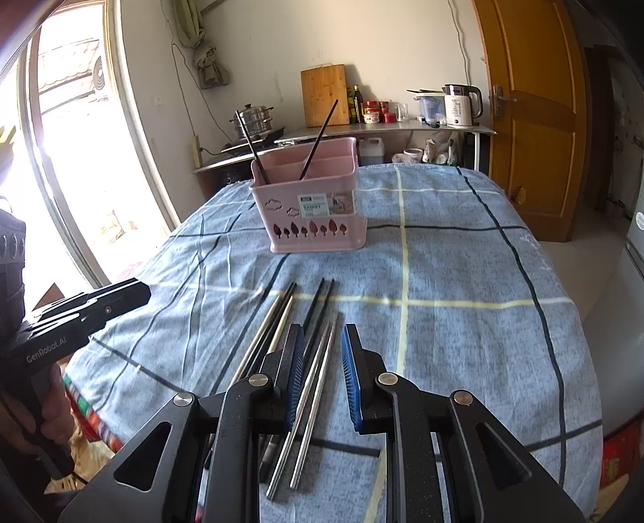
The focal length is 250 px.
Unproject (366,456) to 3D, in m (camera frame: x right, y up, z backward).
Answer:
(0.035, -0.138, -0.143)

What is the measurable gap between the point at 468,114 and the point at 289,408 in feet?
4.482

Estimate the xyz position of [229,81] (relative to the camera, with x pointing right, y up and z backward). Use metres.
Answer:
(-0.696, 1.444, -1.389)

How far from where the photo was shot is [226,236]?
444mm

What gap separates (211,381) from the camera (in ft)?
0.718

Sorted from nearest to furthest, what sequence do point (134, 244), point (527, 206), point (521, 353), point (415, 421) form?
1. point (415, 421)
2. point (521, 353)
3. point (527, 206)
4. point (134, 244)

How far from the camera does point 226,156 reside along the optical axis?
143.1 cm

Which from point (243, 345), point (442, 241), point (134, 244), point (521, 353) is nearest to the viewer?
point (521, 353)

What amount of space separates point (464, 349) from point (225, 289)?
11.87 inches

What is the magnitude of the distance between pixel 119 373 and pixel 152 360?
0.068 m

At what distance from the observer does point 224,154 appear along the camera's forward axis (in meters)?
1.489

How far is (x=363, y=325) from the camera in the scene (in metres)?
0.241

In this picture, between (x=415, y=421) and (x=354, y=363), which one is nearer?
(x=415, y=421)

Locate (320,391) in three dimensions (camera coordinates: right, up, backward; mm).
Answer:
(1, -104, -195)

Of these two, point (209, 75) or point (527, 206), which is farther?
point (209, 75)

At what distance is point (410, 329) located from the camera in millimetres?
224

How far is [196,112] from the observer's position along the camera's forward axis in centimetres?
131.7

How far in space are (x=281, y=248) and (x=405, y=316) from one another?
0.215 m

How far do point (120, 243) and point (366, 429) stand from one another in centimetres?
413.4

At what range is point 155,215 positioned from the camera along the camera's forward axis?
4.489 feet

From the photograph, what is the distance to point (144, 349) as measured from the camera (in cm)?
26.2

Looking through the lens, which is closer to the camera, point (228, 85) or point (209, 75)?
point (209, 75)

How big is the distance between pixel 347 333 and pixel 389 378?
36mm
